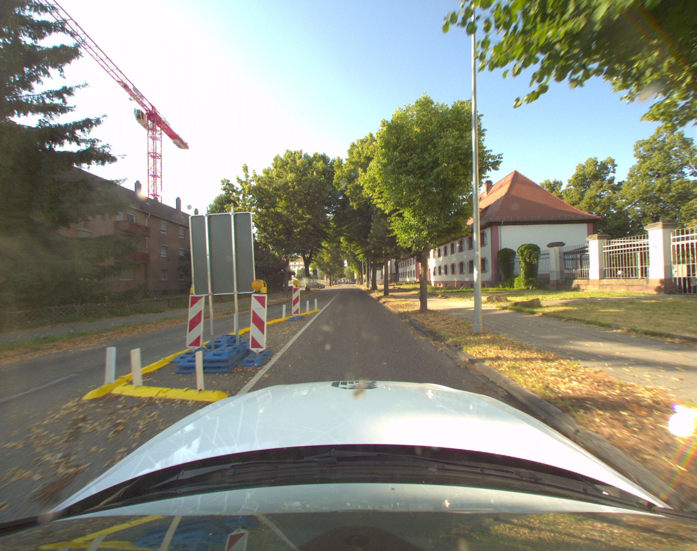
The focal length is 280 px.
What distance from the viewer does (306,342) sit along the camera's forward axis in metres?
7.12

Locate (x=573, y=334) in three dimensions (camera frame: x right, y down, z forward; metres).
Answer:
(5.25, 1.34, 6.37)

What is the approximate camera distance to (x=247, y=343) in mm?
5978

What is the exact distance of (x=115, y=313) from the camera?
12.1 m

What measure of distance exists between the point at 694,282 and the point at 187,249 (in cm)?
4168

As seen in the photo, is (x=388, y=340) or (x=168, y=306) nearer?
(x=388, y=340)

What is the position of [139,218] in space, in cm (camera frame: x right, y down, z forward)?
(-2191, -587, 2919)

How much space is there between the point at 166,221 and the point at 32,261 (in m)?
25.1

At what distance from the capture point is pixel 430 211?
10.9 metres

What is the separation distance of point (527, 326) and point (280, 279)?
35194 mm

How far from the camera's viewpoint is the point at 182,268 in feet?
104

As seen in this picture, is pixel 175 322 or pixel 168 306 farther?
pixel 168 306

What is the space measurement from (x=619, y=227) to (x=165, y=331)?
150 ft

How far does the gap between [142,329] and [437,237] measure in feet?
36.7

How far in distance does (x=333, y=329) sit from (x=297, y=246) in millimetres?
14603

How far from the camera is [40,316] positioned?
965cm

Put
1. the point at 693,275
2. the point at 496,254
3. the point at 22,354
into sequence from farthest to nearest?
the point at 496,254
the point at 693,275
the point at 22,354

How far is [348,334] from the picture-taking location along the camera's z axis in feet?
25.8

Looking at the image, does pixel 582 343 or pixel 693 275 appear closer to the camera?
pixel 582 343

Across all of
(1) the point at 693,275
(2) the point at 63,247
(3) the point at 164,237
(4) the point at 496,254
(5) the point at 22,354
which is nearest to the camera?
(5) the point at 22,354

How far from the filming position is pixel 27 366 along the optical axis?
5504 millimetres

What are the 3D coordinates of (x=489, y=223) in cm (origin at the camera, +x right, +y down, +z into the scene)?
(1510, -552, 2954)

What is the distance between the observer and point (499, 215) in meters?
29.5
